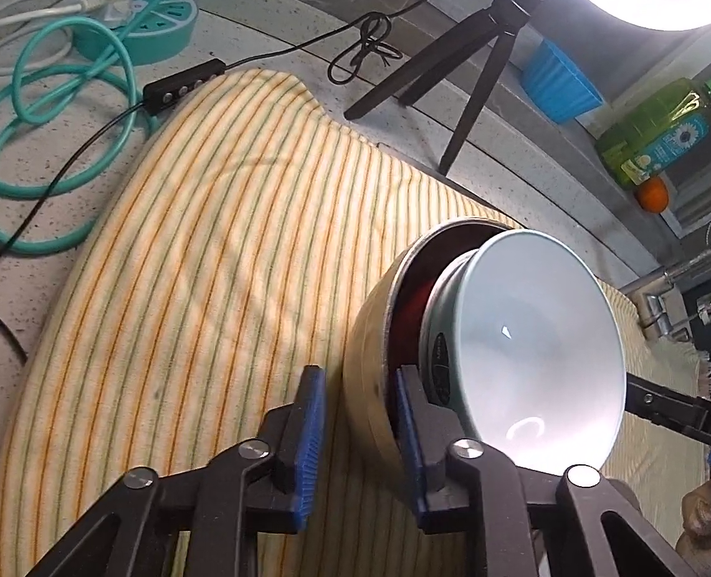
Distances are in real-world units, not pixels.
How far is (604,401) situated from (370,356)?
11.1 cm

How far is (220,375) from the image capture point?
0.159 m

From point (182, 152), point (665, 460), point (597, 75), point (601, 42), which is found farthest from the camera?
point (597, 75)

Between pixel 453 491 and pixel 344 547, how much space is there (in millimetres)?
117

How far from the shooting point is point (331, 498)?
0.160 metres

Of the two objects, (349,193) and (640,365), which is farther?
(640,365)

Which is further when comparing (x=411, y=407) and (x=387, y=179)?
(x=387, y=179)

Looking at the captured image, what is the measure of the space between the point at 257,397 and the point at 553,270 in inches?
5.63

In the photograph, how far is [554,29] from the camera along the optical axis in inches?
15.19

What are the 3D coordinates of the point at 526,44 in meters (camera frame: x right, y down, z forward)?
(0.233, -0.333, 0.407)

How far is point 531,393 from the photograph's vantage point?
142 millimetres

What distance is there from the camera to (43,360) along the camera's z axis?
11.8cm

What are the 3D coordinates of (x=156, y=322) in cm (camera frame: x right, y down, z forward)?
(-8.7, 1.5, 15.2)

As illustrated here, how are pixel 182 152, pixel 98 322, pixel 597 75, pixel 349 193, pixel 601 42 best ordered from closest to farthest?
1. pixel 98 322
2. pixel 182 152
3. pixel 349 193
4. pixel 601 42
5. pixel 597 75

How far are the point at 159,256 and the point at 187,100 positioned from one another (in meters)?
0.111

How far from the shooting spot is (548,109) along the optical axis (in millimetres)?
391

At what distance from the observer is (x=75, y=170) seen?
18.3cm

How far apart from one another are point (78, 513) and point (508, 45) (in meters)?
0.398

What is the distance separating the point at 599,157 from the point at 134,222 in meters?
0.583

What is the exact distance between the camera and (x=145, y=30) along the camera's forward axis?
21.8cm

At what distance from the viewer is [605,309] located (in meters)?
0.156

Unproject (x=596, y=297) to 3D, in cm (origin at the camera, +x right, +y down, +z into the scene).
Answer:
(11.4, 0.5, 15.6)

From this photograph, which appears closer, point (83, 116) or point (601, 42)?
point (83, 116)
